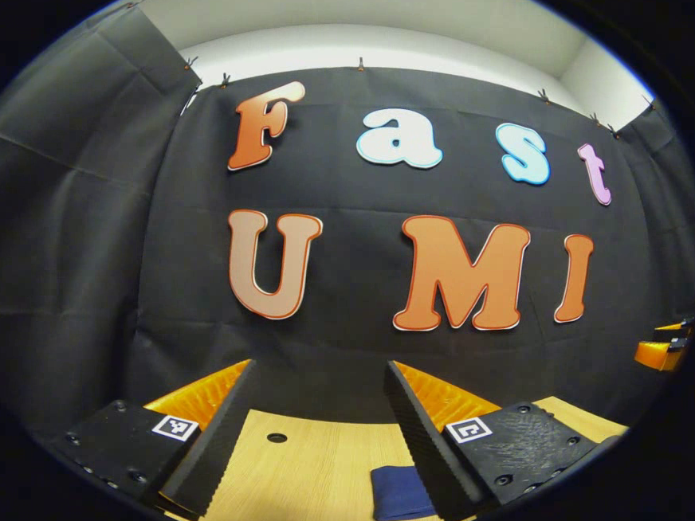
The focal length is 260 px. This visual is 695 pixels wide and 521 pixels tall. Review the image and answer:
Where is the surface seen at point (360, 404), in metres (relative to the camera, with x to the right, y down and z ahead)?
(0.043, 0.416, 0.556)

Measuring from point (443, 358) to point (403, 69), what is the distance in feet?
3.360

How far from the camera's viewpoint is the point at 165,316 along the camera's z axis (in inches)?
21.40

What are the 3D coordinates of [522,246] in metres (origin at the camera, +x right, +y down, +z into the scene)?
(0.457, -0.037, 0.550)

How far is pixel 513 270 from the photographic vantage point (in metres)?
0.545

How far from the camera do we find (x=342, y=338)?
1.857ft

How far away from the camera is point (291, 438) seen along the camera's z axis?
0.537 meters

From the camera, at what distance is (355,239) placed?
1.892ft

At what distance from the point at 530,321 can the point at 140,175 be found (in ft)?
3.874

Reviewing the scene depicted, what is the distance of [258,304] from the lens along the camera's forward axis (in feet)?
1.882

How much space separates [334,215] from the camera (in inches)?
22.99

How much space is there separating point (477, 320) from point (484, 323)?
0.022 meters

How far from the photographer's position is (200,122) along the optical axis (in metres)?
0.614

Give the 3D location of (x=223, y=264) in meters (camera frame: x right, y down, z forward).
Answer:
(-0.310, 0.012, 0.587)

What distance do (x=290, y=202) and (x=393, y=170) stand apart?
0.271 metres

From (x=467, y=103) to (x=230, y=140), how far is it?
76.4cm

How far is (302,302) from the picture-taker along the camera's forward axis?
1.880 feet

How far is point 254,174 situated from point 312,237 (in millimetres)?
250
